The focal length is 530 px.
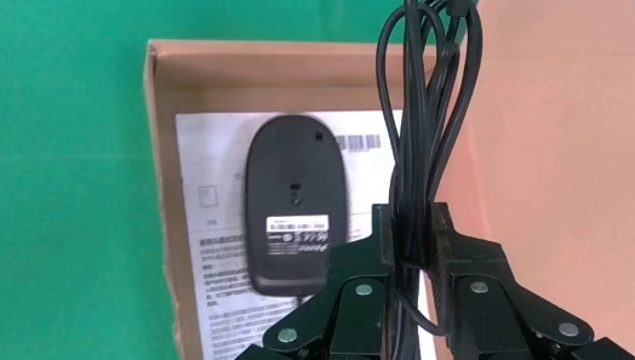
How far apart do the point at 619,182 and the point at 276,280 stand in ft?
0.817

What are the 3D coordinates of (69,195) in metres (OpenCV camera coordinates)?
(-0.127, 0.009, 0.288)

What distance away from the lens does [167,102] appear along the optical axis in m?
0.316

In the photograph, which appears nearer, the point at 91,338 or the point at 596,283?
the point at 91,338

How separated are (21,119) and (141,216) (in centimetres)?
7.5

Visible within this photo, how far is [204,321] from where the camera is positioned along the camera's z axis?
29.8cm

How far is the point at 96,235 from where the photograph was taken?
11.35 inches

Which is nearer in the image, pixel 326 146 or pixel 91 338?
pixel 91 338

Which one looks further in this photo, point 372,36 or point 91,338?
point 372,36

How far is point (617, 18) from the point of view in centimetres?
38.1

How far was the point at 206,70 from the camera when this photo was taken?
1.008ft

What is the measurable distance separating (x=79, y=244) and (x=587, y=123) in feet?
1.069

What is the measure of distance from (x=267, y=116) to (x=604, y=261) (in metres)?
0.244

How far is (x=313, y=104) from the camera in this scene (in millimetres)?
349

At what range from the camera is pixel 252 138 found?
0.329 m

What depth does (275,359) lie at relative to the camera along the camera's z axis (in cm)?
9.4

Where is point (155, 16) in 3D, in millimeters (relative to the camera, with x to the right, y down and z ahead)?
(-92, -93, 323)

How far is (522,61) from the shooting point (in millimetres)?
344

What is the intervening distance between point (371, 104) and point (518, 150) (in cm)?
10.2

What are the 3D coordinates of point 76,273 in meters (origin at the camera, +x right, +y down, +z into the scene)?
(-0.122, 0.048, 0.282)

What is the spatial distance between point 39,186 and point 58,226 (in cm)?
2.2
